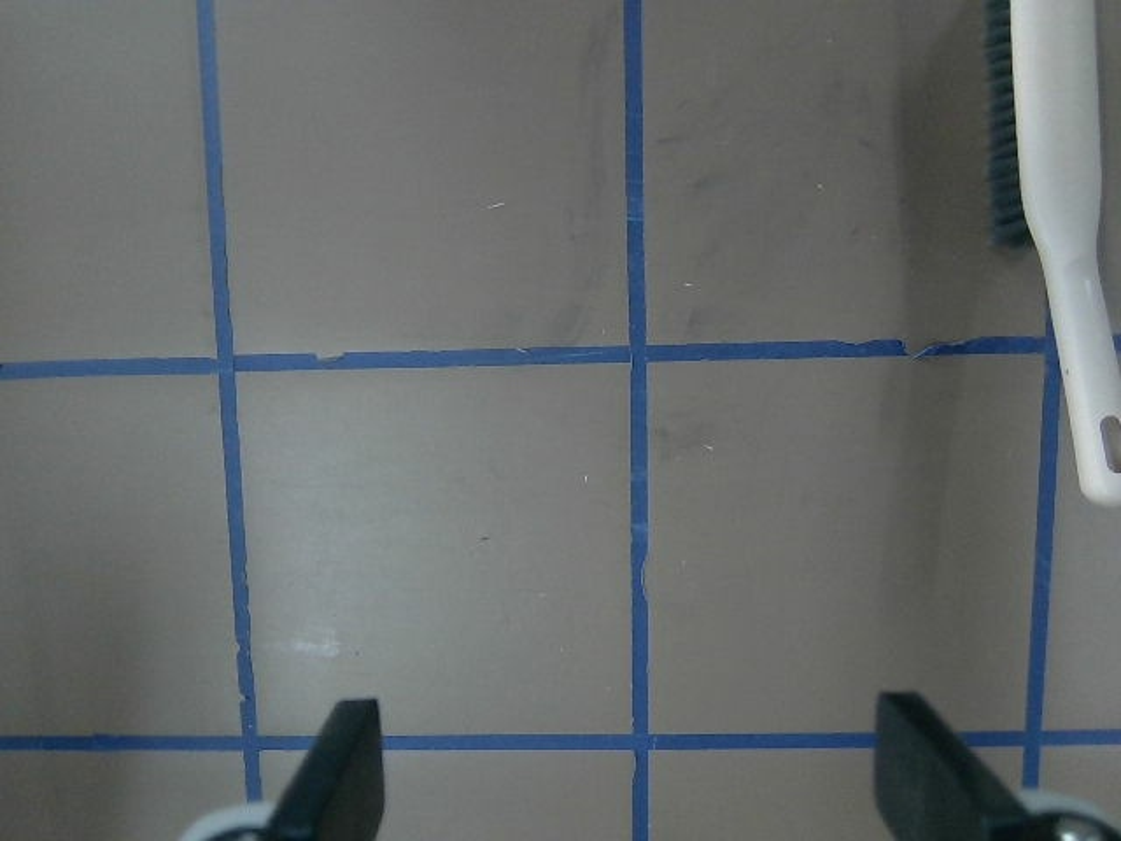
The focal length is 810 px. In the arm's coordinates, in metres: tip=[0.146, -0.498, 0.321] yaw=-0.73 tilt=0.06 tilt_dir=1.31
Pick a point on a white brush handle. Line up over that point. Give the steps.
White brush handle: pixel (1053, 30)
Where the gripper would land: (605, 494)
Error right in the picture ≈ 0.220 m
Error up in the picture ≈ 0.232 m
Picture right, in the arm's axes = (cos(yaw), sin(yaw)) = (cos(-0.73), sin(-0.73)) = (0.745, -0.667)
Picture up, in the arm's axes = (-sin(yaw), cos(yaw)) = (0.667, 0.745)
Move = error right * picture right + error up * picture up = 0.220 * (0.745, -0.667) + 0.232 * (0.667, 0.745) = (0.319, 0.026) m
Target = tip + move = (0.146, -0.498) + (0.319, 0.026) = (0.465, -0.472) m
Length of the move = sqrt(0.319^2 + 0.026^2) = 0.320 m
Lined up before the move (within 0.02 m)? 0.320 >= 0.02, so no
